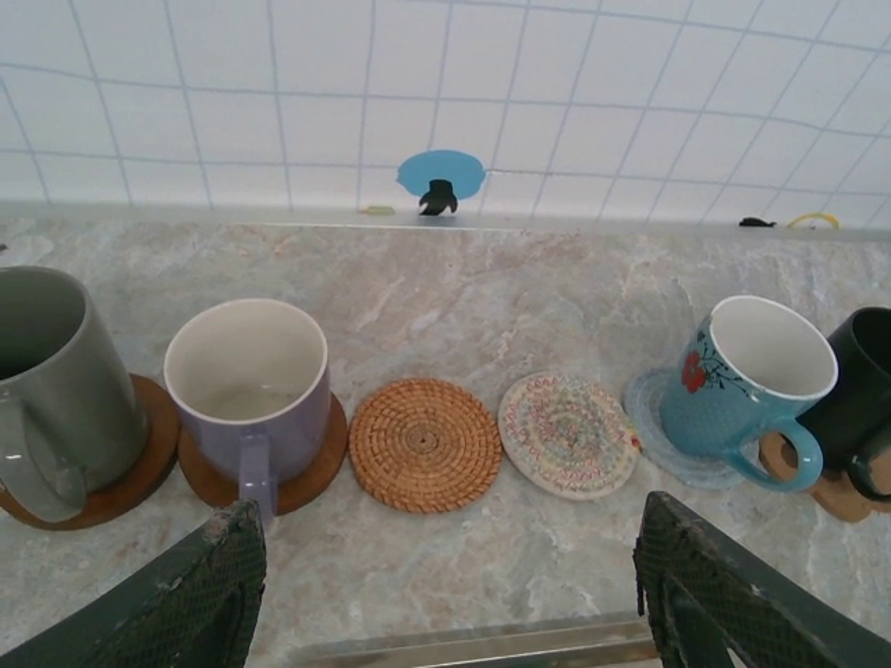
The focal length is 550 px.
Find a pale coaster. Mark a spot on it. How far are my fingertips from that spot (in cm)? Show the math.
Where the fingertips would meet: at (451, 524), depth ≈ 9.6 cm
Pale coaster: at (570, 433), depth ≈ 40.0 cm
Ahead = object depth - fingertip depth = 40.0 - 9.6 = 30.4 cm
Right of the fingertips ≈ 9.1 cm
Down from the fingertips ≈ 3.8 cm
Straight-line distance = sqrt(ahead^2 + right^2 + down^2) = sqrt(30.4^2 + 9.1^2 + 3.8^2) = 32.0 cm
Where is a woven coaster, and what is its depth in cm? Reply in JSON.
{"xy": [425, 443], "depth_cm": 38.2}
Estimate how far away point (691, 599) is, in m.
0.076
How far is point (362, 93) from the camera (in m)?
0.488
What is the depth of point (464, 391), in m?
0.415
